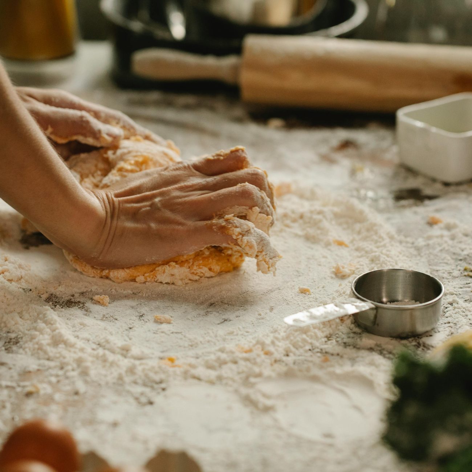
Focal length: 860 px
What's the z-distance of the metal rim of cup at (398,306) from the camera? Roughly is fine. 61 cm.
Tell me the distance from the camera to pixel (391,350). Roughly is fine. 61 cm.
Please verify whether the lens is less than 89 cm from the stainless steel measuring cup at (381,306). Yes.
Now find how far pixel (237,164) is from pixel (305,190). Roughly is fine. 15 cm.
Order pixel (305,190) and pixel (237,164) by distance to the camera: which is closest? Pixel (237,164).
